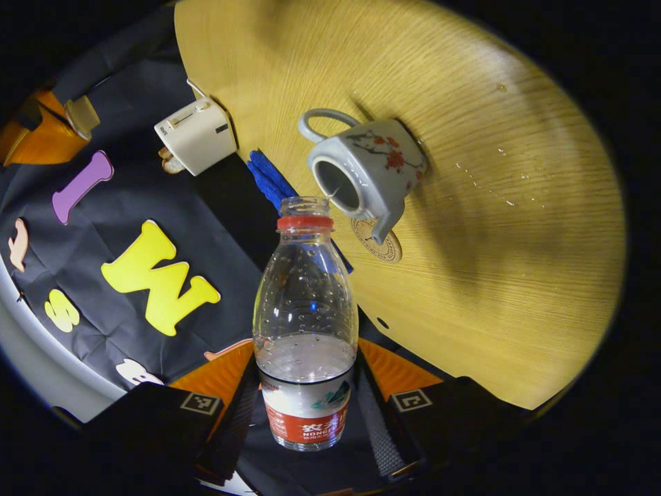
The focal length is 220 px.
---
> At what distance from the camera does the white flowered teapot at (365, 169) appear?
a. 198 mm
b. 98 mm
b
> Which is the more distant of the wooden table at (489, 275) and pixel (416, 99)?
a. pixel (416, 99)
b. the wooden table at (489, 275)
b
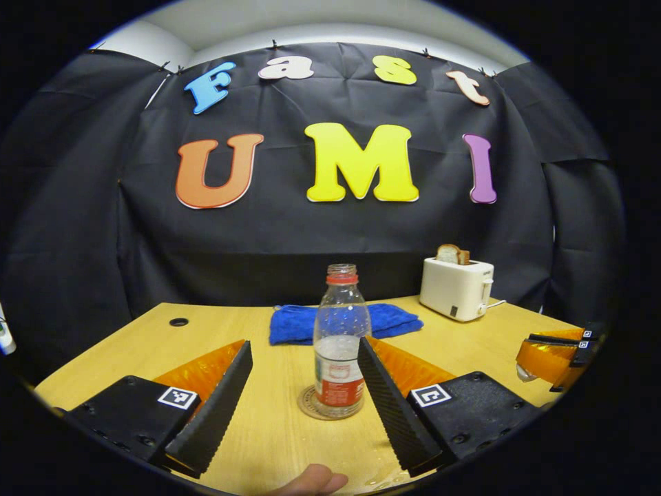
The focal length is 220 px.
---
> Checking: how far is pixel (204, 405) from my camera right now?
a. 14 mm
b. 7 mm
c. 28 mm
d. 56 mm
d
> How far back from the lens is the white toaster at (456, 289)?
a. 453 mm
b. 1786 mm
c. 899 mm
a
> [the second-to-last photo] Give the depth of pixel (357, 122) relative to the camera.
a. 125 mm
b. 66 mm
a
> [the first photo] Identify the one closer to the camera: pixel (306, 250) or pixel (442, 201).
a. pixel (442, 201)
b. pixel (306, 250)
b
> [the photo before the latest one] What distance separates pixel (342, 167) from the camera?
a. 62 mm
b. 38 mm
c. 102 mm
c
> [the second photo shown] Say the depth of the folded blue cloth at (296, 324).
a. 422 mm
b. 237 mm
a
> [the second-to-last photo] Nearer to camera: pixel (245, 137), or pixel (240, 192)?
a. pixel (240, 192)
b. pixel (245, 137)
b
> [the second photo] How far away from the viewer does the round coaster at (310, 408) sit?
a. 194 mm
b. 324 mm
a
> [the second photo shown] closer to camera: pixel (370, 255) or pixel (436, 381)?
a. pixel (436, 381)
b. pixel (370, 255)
a
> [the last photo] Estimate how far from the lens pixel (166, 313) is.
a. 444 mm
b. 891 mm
a
